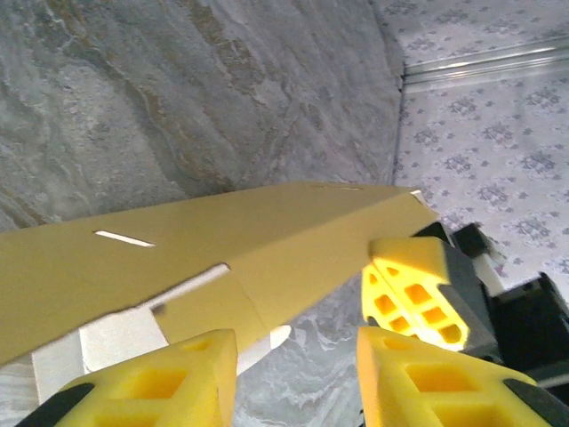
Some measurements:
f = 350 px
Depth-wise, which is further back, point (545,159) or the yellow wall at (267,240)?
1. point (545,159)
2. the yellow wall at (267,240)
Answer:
1.
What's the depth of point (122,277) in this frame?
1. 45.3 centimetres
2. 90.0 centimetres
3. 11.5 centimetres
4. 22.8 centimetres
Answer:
3.
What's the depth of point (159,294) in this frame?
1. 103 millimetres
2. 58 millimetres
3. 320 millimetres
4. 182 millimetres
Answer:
1.
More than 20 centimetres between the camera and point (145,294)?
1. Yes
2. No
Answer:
2.
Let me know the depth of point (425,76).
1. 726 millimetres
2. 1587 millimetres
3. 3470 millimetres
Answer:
1.
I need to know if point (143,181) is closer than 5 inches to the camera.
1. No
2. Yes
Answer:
1.
